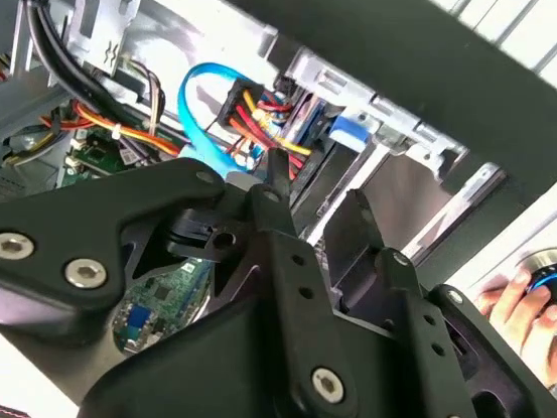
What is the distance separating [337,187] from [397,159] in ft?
0.466

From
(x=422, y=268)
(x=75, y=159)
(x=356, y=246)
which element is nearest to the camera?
(x=356, y=246)

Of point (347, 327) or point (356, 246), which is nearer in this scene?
point (347, 327)

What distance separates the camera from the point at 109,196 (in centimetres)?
8.8

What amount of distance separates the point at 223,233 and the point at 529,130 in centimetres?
12.7

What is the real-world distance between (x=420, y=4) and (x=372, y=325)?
108 millimetres

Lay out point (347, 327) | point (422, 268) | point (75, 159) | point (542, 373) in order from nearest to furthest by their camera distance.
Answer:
point (347, 327) → point (422, 268) → point (75, 159) → point (542, 373)

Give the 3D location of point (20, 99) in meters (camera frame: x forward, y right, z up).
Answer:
(0.246, -0.158, 0.067)

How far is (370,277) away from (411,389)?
4.6 centimetres

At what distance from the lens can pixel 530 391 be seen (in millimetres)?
92

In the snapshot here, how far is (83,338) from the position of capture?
68mm

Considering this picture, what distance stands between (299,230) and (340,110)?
0.233 ft

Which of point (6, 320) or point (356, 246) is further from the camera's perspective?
point (356, 246)

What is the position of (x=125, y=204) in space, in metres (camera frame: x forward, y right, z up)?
(0.088, -0.034, 0.001)

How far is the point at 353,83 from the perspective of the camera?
15.5 centimetres

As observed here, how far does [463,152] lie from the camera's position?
0.554 feet

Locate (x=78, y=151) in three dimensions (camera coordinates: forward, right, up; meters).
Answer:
(0.333, -0.167, 0.048)

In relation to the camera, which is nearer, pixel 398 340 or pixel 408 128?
pixel 398 340

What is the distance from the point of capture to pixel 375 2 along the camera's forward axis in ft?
0.445

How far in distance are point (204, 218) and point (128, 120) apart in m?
0.181

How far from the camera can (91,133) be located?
0.350 meters

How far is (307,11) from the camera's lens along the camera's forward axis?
140 mm

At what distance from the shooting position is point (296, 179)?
197 mm
